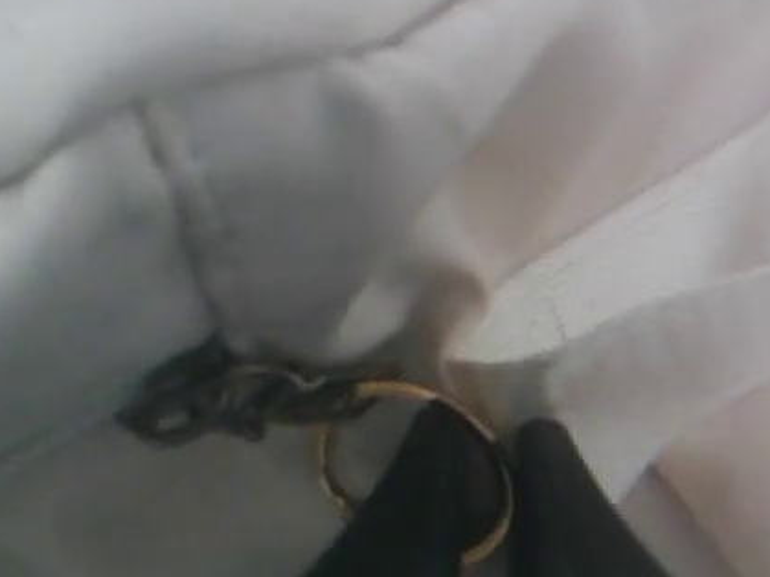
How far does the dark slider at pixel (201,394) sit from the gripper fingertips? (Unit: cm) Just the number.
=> 4.1
